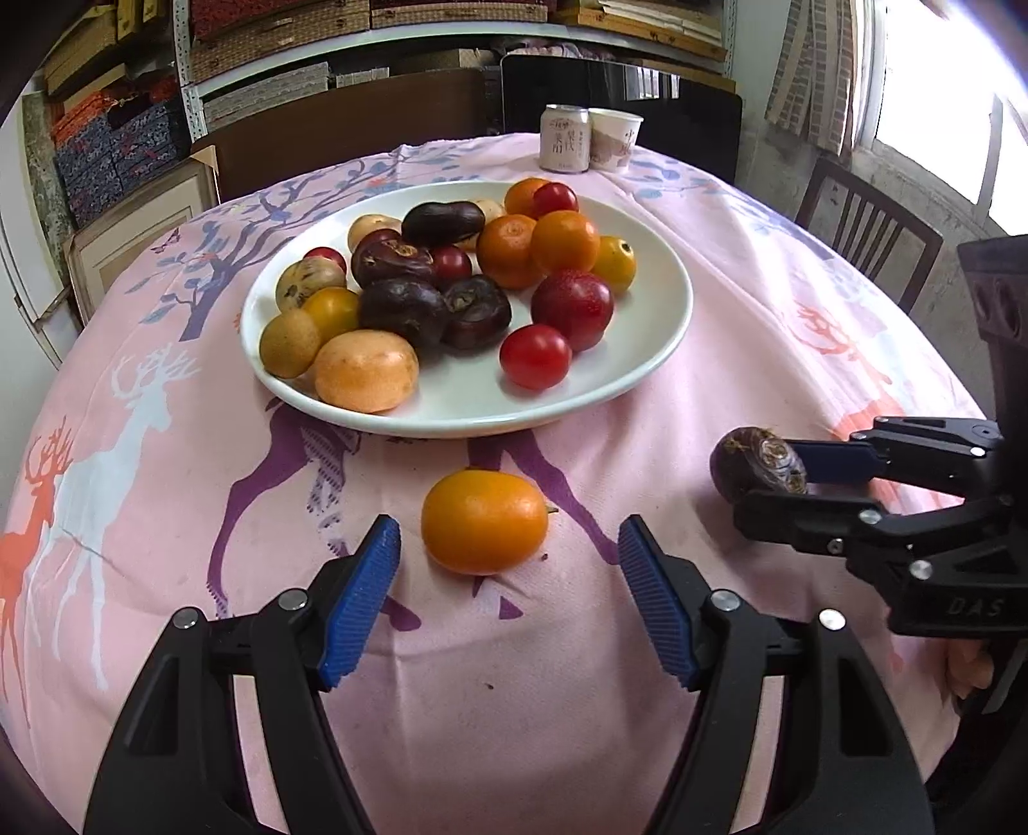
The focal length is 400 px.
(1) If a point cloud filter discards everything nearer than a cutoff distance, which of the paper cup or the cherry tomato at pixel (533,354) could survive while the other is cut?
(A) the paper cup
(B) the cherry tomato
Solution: A
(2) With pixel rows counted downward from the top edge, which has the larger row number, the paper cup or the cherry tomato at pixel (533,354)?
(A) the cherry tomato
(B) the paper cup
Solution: A
